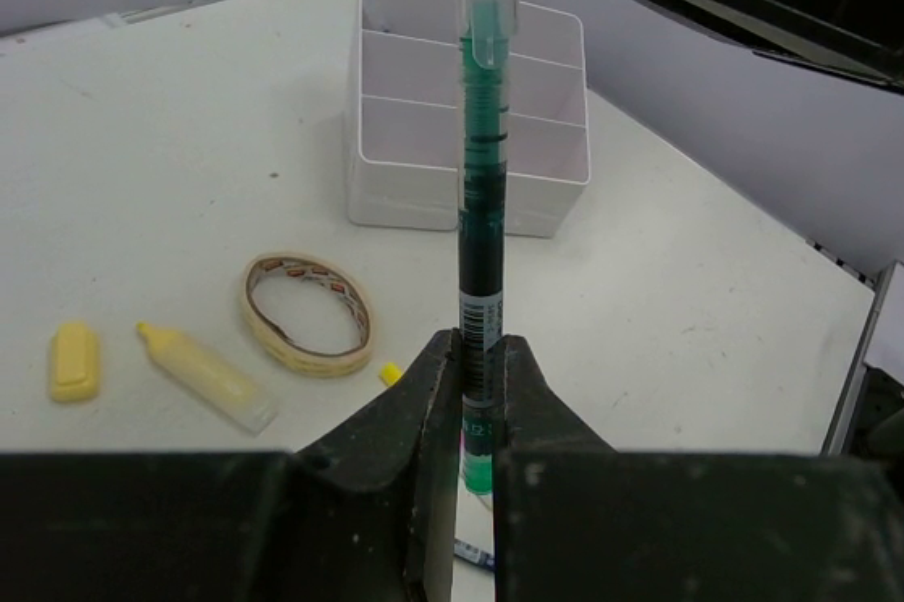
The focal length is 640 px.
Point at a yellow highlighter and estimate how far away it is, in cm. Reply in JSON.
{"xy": [207, 376], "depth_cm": 38.3}
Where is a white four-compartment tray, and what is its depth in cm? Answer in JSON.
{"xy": [390, 193], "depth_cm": 48.4}
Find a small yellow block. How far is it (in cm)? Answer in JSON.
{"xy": [75, 363], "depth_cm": 35.8}
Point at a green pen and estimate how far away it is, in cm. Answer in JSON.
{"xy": [482, 177], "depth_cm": 11.6}
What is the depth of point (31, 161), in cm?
44.8
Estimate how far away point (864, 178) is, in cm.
68.8
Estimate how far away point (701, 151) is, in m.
0.774
